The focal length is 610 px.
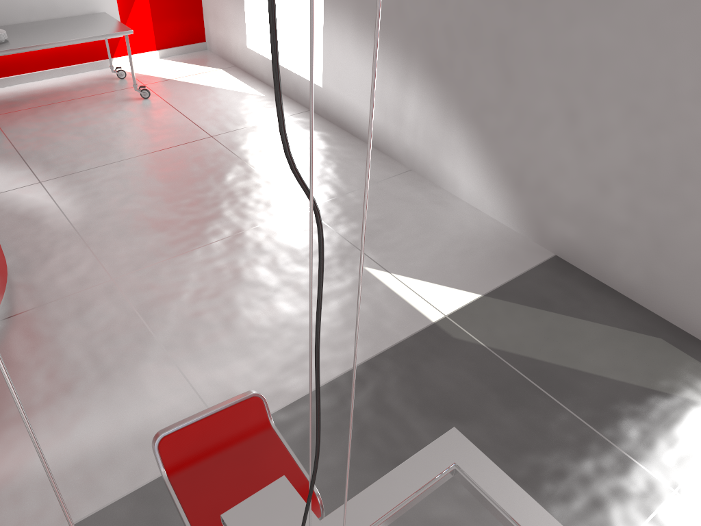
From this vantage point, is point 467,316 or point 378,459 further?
point 467,316

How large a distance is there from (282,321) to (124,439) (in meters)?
1.10

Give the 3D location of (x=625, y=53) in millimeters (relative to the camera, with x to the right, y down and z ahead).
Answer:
(1543, -1174, 3407)

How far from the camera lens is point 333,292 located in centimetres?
386

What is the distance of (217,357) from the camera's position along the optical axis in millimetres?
3372

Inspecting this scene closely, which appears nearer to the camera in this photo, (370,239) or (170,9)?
(370,239)

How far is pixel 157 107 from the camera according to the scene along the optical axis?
19.8 feet

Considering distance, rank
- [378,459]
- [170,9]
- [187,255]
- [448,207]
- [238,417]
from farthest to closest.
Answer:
[170,9], [448,207], [187,255], [378,459], [238,417]

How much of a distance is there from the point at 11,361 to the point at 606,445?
3138 millimetres

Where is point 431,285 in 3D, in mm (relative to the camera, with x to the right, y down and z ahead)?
(530, 145, 3966)

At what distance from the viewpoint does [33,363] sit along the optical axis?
3283 millimetres

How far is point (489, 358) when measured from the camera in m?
3.46

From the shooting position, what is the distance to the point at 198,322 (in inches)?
141

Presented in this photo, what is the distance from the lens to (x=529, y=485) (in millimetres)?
2813

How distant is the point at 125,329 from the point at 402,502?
239 cm

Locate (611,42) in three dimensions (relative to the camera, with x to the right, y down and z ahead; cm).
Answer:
(148, -125, 345)

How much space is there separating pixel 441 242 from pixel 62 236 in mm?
2663

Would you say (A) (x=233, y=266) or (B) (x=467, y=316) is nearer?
(B) (x=467, y=316)

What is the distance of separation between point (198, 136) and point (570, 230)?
3.35 metres

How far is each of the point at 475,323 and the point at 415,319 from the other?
1.20ft

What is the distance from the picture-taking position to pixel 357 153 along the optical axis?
5.41 m

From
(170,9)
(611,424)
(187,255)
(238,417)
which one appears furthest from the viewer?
(170,9)

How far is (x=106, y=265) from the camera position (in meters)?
3.99
